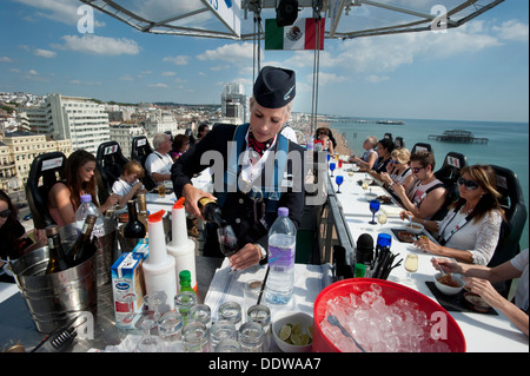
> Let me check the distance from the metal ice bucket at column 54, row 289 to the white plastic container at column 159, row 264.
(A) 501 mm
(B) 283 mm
(B)
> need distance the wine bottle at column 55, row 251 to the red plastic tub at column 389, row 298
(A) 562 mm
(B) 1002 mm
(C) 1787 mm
(B)
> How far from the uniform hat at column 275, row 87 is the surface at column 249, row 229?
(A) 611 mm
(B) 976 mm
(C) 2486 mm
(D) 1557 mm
(A)
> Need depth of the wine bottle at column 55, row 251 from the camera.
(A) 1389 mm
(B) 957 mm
(B)
